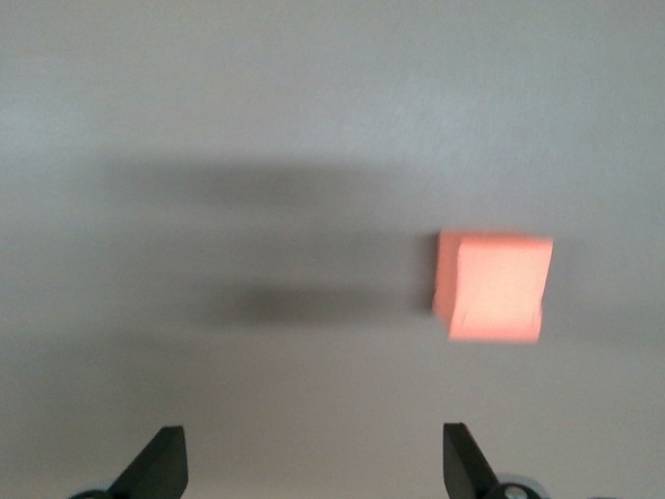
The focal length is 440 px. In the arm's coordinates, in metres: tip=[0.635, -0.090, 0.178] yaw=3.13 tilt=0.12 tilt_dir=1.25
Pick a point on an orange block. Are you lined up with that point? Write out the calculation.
Orange block: at (491, 274)
Spot straight below the gripper: (336, 294)
Error right in the picture ≈ 0.102 m
Error up in the picture ≈ 0.030 m
Picture right, in the arm's axes = (cos(yaw), sin(yaw)) = (cos(3.13), sin(3.13)) = (-1.000, 0.012)
Picture up, in the arm's axes = (-sin(yaw), cos(yaw)) = (-0.012, -1.000)
Move = error right × picture right + error up × picture up = 0.102 × (-1.000, 0.012) + 0.030 × (-0.012, -1.000) = (-0.102, -0.029) m
Goal = tip + move = (0.635, -0.090) + (-0.102, -0.029) = (0.533, -0.119) m
Length of the move = √((-0.102)² + (-0.029)²) = 0.106 m
Lined up (within 0.02 m)? 0.106 ≥ 0.02, so no
